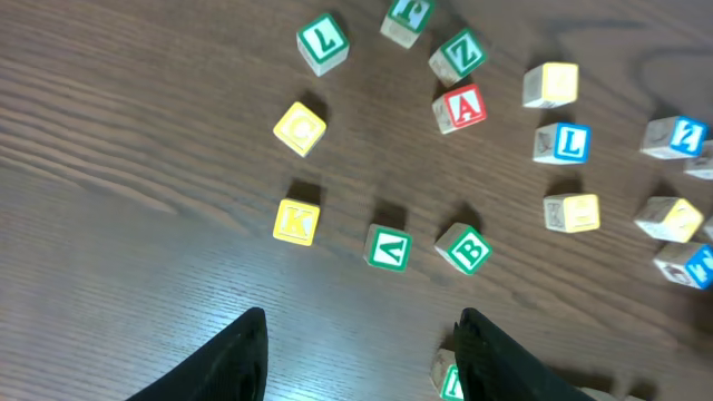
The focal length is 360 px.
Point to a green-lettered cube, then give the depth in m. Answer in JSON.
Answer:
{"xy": [448, 378], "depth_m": 0.295}

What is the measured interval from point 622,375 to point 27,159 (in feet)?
1.832

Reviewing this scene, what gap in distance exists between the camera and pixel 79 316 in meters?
0.289

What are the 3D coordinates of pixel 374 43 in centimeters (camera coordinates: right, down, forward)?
(1.3, -13.4, 30.7)

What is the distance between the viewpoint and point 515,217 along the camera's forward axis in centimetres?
32.9

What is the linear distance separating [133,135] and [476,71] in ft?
0.960

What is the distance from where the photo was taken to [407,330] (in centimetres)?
32.2

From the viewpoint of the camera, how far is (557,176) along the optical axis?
1.089 ft

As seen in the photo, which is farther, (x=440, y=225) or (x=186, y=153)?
(x=440, y=225)

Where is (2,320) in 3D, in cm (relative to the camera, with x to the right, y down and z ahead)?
(-28.1, 9.4, 28.3)

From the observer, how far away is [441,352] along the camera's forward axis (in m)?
0.323

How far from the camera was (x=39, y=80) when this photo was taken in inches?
10.97

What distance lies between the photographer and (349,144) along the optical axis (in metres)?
0.308

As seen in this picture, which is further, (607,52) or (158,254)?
(607,52)

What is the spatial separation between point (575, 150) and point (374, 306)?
215 mm

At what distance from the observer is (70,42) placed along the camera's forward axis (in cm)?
28.0

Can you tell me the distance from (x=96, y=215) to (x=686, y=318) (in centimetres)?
54.9

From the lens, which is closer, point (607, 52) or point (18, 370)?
point (18, 370)
